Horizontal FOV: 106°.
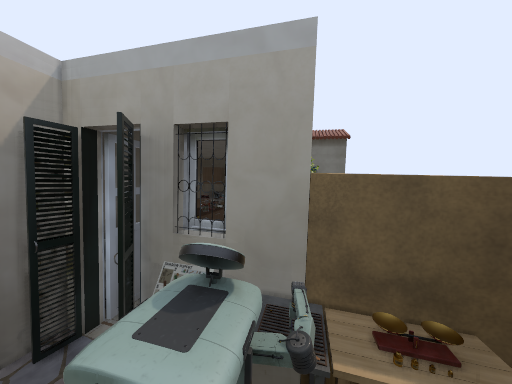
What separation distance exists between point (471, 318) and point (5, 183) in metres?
3.662

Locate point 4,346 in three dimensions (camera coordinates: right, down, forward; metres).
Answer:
(-2.225, 1.367, 1.713)

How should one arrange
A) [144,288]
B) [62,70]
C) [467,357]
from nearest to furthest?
[467,357]
[144,288]
[62,70]

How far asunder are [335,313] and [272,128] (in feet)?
4.685

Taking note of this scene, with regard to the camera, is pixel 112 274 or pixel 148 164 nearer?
pixel 148 164

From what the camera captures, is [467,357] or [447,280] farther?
[447,280]

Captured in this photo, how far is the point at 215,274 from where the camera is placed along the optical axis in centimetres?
75.6

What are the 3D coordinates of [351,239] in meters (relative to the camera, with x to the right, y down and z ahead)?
(0.681, 0.339, 1.381)

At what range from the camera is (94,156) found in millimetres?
2112

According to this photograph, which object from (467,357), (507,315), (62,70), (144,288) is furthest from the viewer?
(62,70)

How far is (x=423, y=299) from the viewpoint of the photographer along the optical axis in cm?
128.6

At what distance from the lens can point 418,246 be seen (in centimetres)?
127.9

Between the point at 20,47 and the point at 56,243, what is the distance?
1.788m

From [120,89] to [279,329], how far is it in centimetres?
239.3

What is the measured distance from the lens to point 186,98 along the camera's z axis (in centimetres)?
166.1

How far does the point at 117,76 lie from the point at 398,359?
2947mm

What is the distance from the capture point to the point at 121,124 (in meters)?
1.432

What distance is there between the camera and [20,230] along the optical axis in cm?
177.6

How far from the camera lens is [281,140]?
1.473m

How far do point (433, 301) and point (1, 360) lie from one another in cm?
350.9

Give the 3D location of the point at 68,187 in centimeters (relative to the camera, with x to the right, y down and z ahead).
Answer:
(-200.2, -4.8, 206.8)

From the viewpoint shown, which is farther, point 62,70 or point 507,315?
point 62,70

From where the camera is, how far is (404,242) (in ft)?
4.259
